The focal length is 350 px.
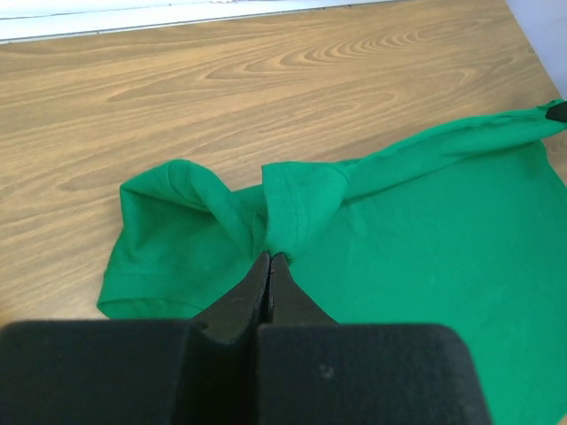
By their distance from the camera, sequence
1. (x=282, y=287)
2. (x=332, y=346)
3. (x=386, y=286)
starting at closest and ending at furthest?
(x=332, y=346), (x=282, y=287), (x=386, y=286)

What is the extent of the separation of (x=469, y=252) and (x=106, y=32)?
47.7 centimetres

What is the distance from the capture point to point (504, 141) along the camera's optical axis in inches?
17.97

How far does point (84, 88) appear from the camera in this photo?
309 millimetres

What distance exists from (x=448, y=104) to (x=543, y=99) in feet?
0.75

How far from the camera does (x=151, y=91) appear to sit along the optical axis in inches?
13.03

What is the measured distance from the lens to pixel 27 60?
29.7cm

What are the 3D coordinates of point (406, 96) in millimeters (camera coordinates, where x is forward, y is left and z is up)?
(458, -159, 160)

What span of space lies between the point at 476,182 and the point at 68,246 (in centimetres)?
47.0

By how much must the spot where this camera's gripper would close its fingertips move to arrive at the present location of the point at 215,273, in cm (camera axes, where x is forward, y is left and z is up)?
(15.2, 5.5, -3.2)

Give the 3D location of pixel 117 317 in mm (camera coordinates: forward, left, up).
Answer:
(268, 132, -78)

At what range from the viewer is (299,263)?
1.100 ft

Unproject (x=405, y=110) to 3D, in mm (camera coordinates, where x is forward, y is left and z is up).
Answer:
(450, -155, 140)

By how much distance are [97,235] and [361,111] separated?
319mm

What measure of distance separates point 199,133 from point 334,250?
0.18m

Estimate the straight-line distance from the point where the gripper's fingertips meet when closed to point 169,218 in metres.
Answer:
0.18

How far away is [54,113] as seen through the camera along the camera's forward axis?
29.4 cm

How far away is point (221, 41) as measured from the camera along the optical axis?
1.233 feet

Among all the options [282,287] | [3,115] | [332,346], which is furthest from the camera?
[3,115]

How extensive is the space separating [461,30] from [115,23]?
0.50 meters

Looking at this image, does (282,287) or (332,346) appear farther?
(282,287)

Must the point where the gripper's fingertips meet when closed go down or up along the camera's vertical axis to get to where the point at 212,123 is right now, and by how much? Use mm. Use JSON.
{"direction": "up", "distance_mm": 110}

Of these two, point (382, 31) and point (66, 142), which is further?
point (382, 31)

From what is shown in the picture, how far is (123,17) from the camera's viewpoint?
14.23 inches

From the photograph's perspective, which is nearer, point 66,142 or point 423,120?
point 66,142

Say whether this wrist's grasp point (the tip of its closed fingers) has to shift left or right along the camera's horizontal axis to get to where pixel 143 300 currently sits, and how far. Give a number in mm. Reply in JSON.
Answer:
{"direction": "left", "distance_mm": 109}

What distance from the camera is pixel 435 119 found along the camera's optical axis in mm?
466
